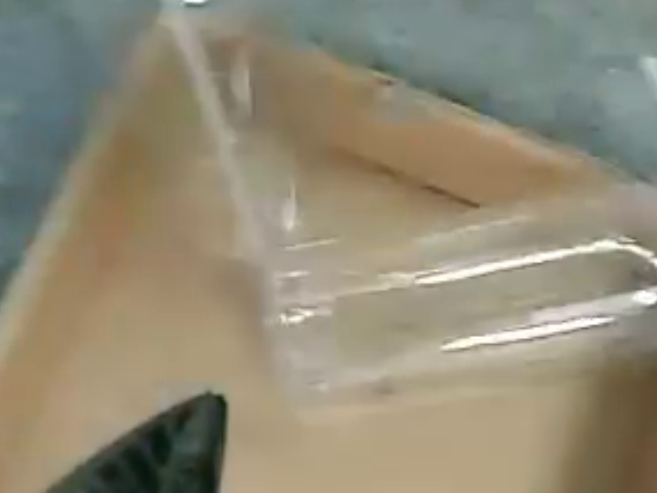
what is distance of the spot at (584, 109) to the camera
Answer:
0.277 m.
From the camera, how far is the spot at (471, 74)?
Answer:
0.277 m.
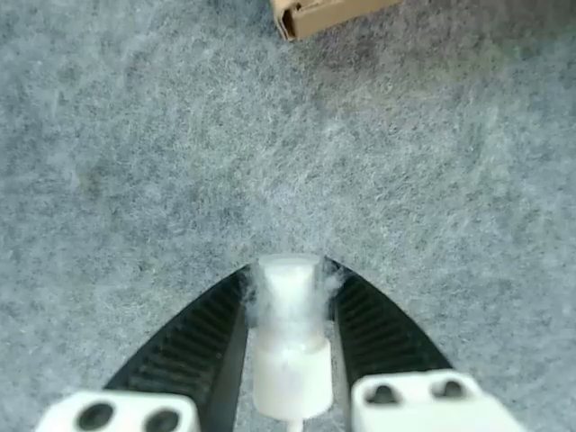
what is distance of the spot at (447, 158) to the camera
Answer:
0.146 m.
From the camera, how far is the spot at (159, 126)?
Answer:
0.148 m.
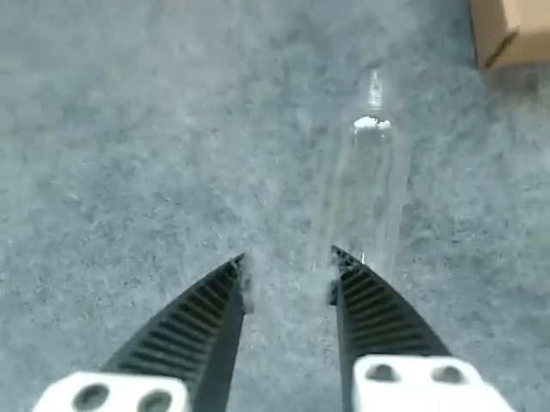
what is distance of the spot at (480, 227) to the camera
Answer:
0.192 m.
From the camera, how far is the spot at (29, 41)?
Answer:
0.256 m.
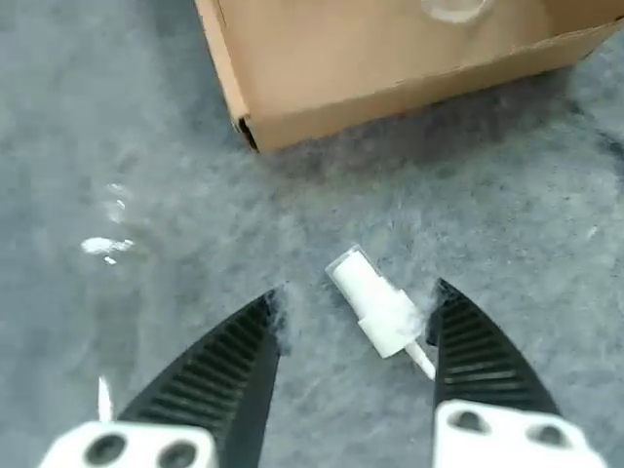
what is distance of the spot at (448, 328) to the camera
Answer:
0.111 m.
From the camera, how far is the spot at (311, 144)?
Answer:
0.190 m.
